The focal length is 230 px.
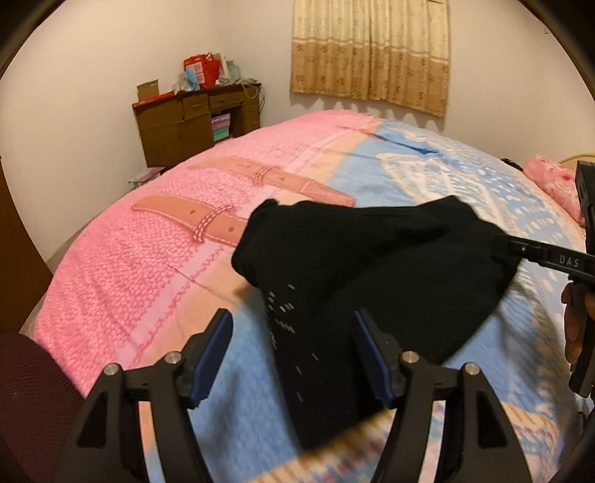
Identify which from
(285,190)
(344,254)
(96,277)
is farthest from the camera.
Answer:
(285,190)

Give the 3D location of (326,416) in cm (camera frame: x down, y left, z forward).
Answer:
(8.4, -1.9, 9.5)

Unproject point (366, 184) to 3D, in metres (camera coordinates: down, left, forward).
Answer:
(-0.107, -0.118, 0.327)

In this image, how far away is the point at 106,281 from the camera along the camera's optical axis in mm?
177

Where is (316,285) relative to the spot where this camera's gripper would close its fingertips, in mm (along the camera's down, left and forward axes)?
(-15, -16, 9)

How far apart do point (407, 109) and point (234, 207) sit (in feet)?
7.095

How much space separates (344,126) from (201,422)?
30.29 inches

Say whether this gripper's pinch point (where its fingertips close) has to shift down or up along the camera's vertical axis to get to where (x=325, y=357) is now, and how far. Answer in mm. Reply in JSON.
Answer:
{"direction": "down", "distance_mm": 22}

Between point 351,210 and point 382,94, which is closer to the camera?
point 351,210

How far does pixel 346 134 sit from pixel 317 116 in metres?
0.467

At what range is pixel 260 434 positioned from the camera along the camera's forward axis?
11.1 cm

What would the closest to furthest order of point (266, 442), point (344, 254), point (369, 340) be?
point (369, 340), point (266, 442), point (344, 254)

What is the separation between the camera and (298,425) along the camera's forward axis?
0.096 metres

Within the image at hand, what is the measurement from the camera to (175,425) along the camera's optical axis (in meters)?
0.043

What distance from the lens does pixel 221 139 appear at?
1.760 meters

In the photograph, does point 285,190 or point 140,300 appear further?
point 285,190

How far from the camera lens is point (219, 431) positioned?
0.361ft

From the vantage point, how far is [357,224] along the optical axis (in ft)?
0.558

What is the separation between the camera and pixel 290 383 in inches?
4.17

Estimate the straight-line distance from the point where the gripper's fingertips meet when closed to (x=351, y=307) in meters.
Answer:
0.043

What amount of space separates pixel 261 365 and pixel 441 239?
204 mm

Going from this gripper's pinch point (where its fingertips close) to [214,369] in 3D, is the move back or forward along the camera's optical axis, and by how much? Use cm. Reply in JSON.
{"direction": "back", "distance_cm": 4.7}

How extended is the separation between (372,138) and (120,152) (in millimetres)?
1860

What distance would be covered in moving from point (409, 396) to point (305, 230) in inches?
4.82

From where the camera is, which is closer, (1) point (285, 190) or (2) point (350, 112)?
(1) point (285, 190)

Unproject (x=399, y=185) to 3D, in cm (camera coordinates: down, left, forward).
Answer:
(-11.3, -18.2, 33.8)

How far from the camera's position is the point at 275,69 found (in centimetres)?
174.9
